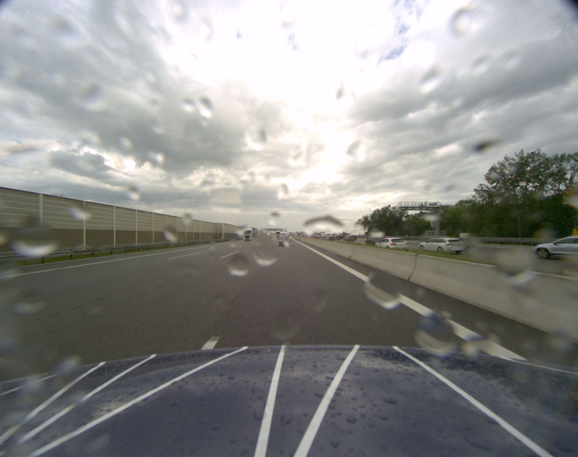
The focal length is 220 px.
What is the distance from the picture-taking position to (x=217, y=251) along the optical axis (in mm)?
22305

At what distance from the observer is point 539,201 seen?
47167 millimetres

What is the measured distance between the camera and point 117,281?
8.23 meters

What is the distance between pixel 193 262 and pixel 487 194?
69886 millimetres

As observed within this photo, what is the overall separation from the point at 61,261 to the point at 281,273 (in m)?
18.9

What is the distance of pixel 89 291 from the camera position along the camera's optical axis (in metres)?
6.68

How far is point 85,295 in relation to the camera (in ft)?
20.3

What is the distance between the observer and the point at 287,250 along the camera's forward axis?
2141 cm

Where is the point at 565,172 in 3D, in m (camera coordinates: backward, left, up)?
(-44.34, -54.02, 10.89)

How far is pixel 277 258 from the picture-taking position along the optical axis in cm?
1497

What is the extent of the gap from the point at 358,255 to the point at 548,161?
59.9 meters

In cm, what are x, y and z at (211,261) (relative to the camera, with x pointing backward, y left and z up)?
(-1416, 515, -218)

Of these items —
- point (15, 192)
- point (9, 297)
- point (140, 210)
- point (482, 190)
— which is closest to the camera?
point (9, 297)

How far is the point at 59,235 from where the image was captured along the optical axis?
1991 cm

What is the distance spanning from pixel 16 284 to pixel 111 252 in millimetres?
17870

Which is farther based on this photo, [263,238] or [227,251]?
[263,238]

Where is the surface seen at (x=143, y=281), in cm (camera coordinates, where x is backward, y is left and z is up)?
(-816, 563, -204)

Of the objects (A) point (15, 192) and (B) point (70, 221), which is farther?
(B) point (70, 221)

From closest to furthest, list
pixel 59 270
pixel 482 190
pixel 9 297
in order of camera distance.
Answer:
pixel 9 297 < pixel 59 270 < pixel 482 190

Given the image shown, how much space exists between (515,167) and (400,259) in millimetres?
63358

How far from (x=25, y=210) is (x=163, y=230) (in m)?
20.1

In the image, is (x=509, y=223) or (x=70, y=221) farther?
(x=509, y=223)

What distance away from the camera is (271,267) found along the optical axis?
1068 centimetres
